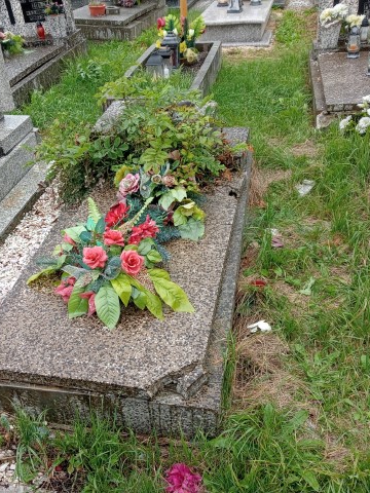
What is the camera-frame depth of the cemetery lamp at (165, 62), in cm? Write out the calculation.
Edge pixels: (164, 47), (169, 77)
Actual size parallel to the image plane ≈ 28.4 cm
Size in the image = √((169 − 164)² + (77 − 47)²) = 30 px
Focal length ≈ 530 px
Distance from the camera = focal length × actual size ÷ size in the image = 530 × 28.4 ÷ 30 = 501.7 cm
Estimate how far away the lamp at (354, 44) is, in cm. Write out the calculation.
Edge pixels: (355, 26), (352, 58)
Actual size parallel to the image plane ≈ 26.2 cm
Size in the image = √((355 − 352)² + (58 − 26)²) = 32 px
Distance from the camera = focal length × actual size ÷ size in the image = 530 × 26.2 ÷ 32 = 433.9 cm
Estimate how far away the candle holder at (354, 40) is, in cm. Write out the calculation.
Edge pixels: (354, 26), (352, 58)
Actual size parallel to the image plane ≈ 25.8 cm
Size in the image = √((354 − 352)² + (58 − 26)²) = 32 px
Distance from the camera = focal length × actual size ÷ size in the image = 530 × 25.8 ÷ 32 = 427.3 cm
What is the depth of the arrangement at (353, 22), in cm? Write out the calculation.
Edge pixels: (344, 19), (363, 19)
Actual size parallel to the image plane ≈ 16.5 cm
Size in the image = 363 − 344 = 19 px
Distance from the camera = focal length × actual size ÷ size in the image = 530 × 16.5 ÷ 19 = 460.3 cm
